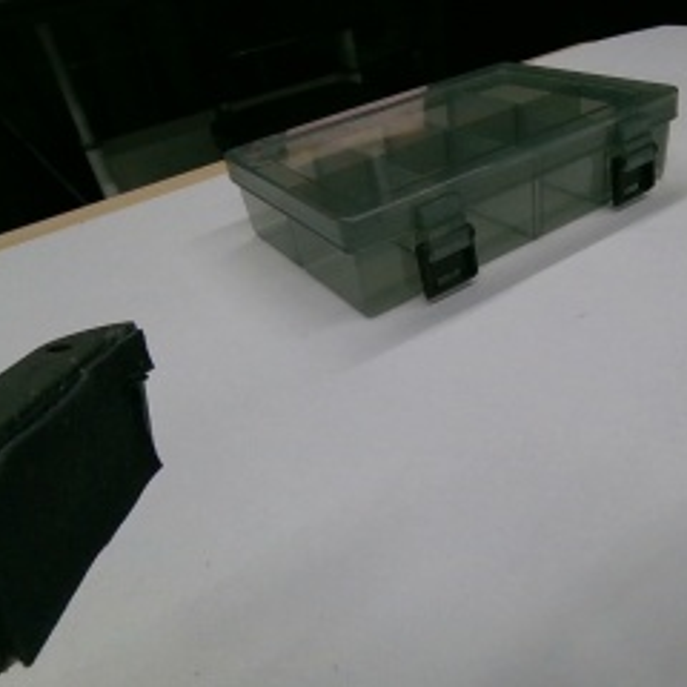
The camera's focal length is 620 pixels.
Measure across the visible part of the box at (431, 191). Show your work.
Actual size ≈ 21.3 cm
Endpoints: (272, 242), (673, 115)
Apparent size = √((673 − 272)² + (242 − 115)²) = 421 px
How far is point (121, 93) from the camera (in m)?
1.596
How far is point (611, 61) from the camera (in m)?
0.559
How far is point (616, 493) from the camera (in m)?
0.175
